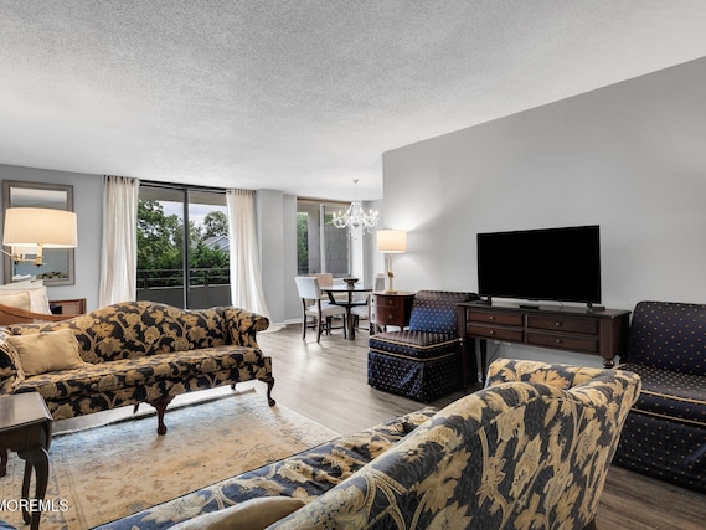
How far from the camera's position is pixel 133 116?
364 cm

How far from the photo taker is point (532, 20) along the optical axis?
2354mm

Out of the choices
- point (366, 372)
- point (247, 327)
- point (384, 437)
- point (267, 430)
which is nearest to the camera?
point (384, 437)

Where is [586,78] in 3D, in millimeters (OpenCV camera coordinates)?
(1786, -1429, 3159)

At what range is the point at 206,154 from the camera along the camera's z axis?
16.5 feet

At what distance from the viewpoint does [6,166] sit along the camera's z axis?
17.2 feet

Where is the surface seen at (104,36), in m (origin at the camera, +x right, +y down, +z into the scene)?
(-1.49, -1.37, 2.37)

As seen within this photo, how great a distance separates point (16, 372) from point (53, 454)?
0.59 meters

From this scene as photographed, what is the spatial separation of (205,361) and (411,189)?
3021 mm

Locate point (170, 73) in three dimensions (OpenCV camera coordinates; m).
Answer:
(-1.31, -1.37, 2.85)

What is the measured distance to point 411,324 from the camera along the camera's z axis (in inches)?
172

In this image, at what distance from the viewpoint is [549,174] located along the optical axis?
3.71 meters

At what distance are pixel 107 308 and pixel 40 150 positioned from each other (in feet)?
8.53

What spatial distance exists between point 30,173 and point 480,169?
5.89 m

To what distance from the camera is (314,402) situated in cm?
352

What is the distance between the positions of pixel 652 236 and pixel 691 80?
1129 millimetres

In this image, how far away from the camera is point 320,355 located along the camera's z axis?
528cm

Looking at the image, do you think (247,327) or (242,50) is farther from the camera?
(247,327)

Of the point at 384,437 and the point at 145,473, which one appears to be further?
the point at 145,473

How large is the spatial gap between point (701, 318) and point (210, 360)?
3.52m

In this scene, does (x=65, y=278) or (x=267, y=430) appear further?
(x=65, y=278)

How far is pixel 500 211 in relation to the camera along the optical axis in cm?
405

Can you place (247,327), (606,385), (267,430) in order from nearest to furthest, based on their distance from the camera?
(606,385) < (267,430) < (247,327)
